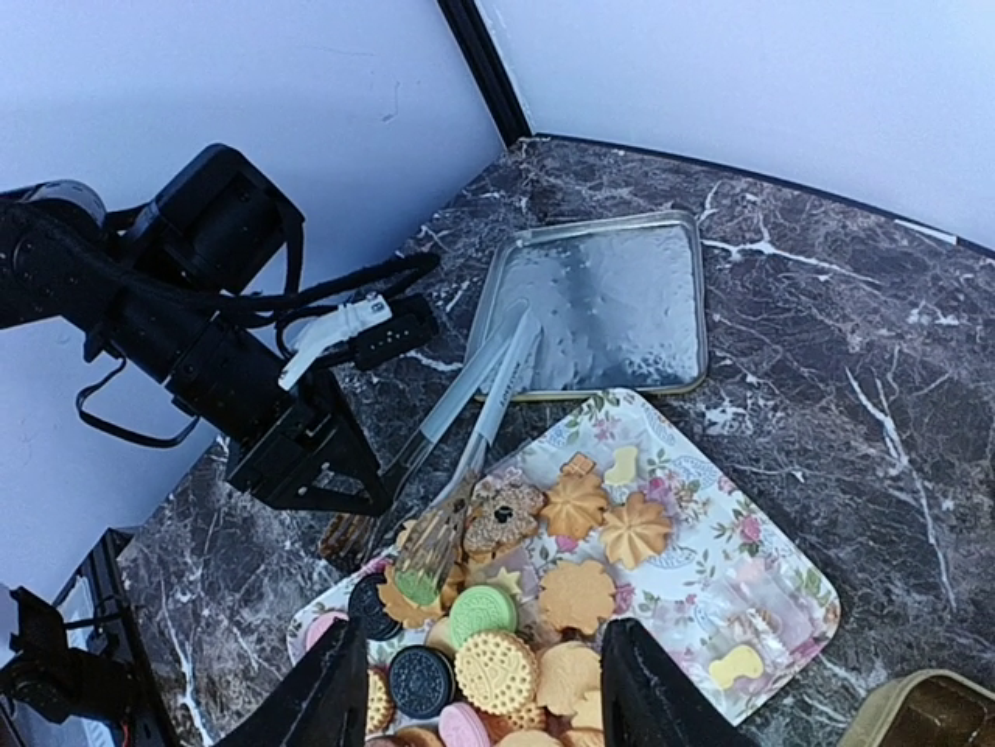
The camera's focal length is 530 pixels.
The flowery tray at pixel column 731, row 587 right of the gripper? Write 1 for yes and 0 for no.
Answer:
1
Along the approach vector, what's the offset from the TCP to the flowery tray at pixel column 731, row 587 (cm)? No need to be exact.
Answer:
About 11 cm, forward only.
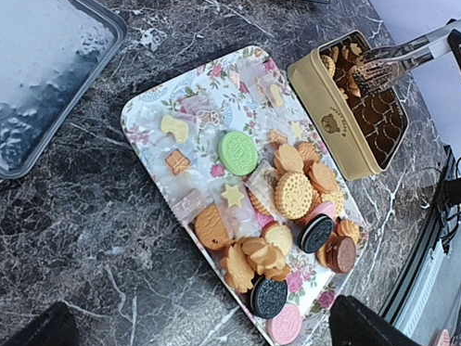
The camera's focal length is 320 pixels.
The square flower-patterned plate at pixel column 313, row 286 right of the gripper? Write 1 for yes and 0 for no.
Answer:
1
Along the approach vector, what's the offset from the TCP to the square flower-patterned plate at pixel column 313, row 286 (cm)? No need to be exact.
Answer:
About 17 cm, forward only.
